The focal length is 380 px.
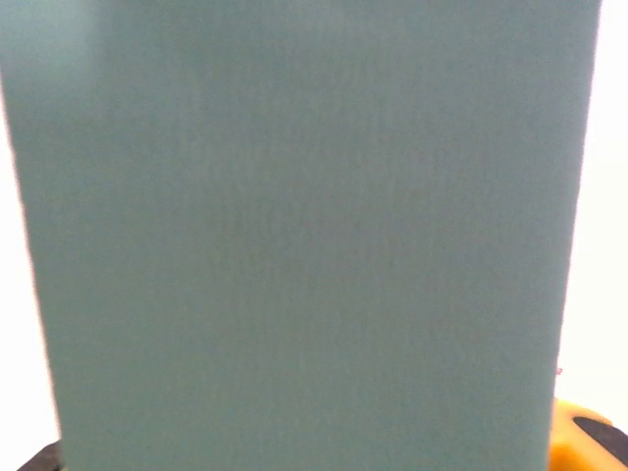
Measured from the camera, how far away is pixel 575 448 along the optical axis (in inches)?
2.17

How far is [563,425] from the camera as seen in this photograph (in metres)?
0.060

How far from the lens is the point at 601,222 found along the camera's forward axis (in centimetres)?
35.1

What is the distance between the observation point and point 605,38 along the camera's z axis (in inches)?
11.19

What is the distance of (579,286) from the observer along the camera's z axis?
0.377m

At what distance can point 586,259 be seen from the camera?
364 millimetres

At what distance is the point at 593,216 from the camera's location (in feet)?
1.154

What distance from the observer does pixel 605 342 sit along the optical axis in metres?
0.362

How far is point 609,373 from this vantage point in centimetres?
36.1

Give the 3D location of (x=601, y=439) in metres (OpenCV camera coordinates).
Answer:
(0.044, 0.031, 0.058)

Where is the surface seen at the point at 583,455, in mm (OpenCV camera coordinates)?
(38, 31, 54)
